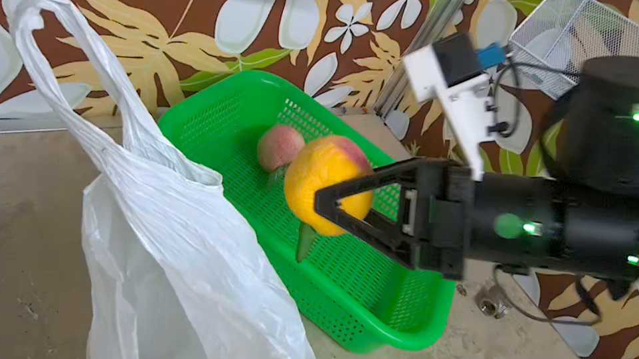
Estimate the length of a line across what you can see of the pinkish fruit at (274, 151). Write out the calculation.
Real span ≈ 6.7 cm
Edges: (262, 166), (294, 129)
Span in pixels = √((294 − 262)² + (166 − 129)²) = 49 px
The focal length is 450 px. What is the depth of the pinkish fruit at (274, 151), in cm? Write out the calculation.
Distance = focal length × real span / span in pixels = 450 × 6.7 / 49 = 61.5 cm
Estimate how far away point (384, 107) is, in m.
1.004
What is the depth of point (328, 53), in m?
0.798
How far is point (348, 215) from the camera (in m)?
0.316
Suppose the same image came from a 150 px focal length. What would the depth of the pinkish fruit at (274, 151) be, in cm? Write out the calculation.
Distance = focal length × real span / span in pixels = 150 × 6.7 / 49 = 20.5 cm
